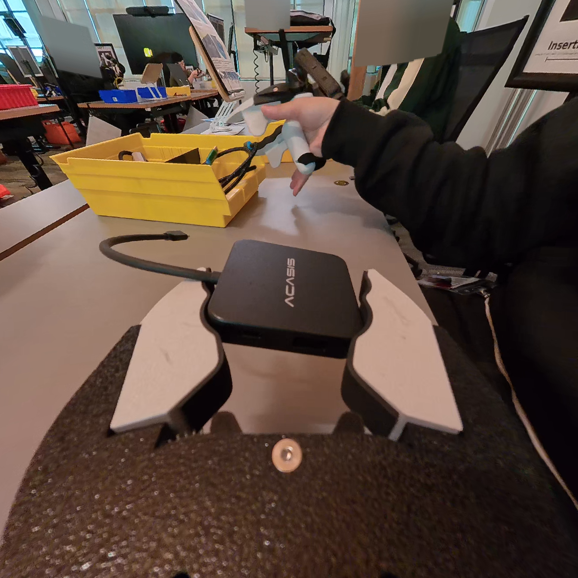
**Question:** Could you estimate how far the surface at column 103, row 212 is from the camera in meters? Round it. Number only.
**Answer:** 0.45

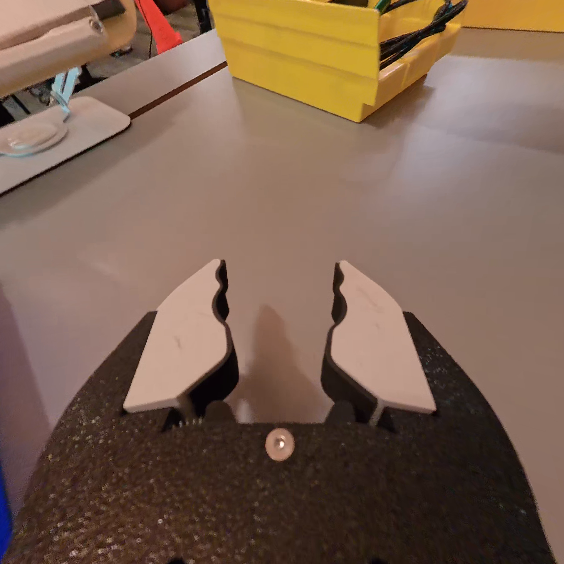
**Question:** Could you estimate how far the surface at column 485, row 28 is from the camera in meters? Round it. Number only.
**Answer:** 0.46

